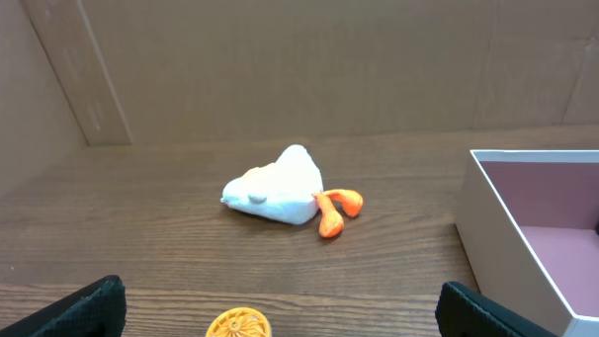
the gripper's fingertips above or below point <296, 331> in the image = above
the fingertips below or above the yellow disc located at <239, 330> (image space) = above
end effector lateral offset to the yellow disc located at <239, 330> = left: 3 cm
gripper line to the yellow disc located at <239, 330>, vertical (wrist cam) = down: 14 cm
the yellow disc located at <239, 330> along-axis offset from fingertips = 10 cm
